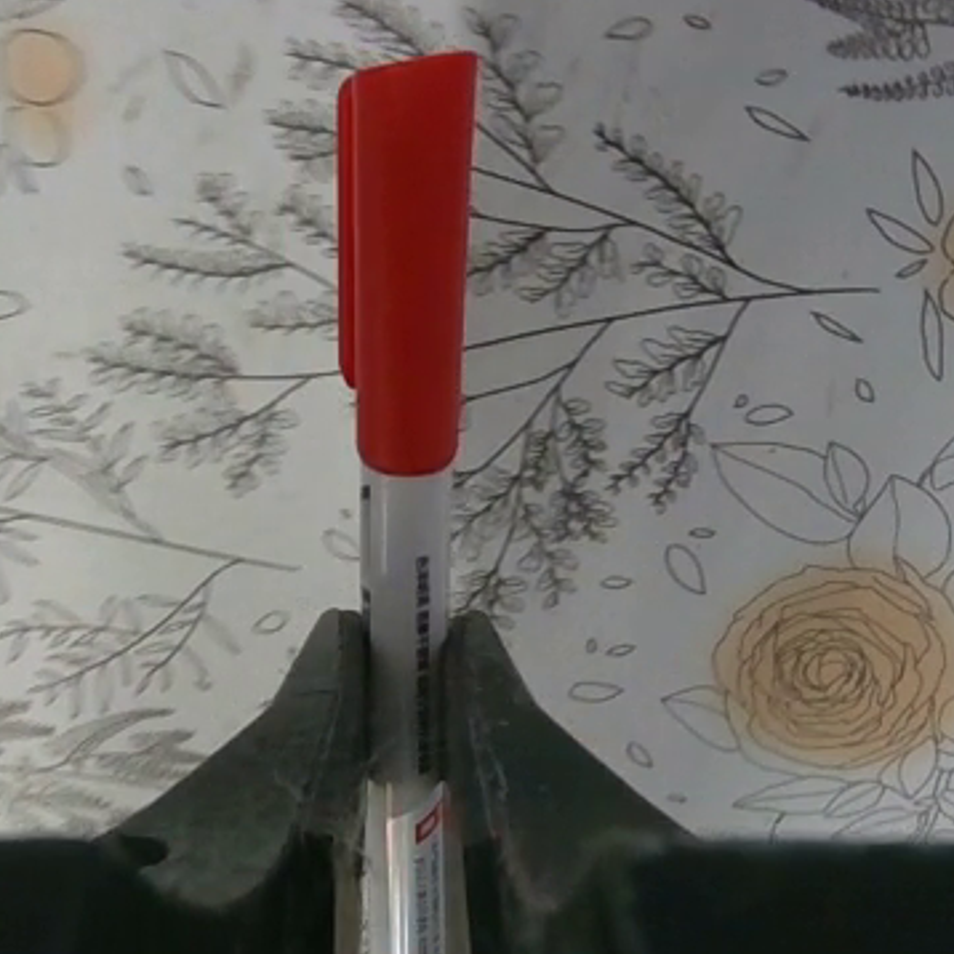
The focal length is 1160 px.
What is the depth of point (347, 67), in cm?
16.5
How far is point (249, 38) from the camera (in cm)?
16.5
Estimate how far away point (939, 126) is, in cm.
15.6
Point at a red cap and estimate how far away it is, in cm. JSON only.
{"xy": [406, 102], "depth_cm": 10.4}
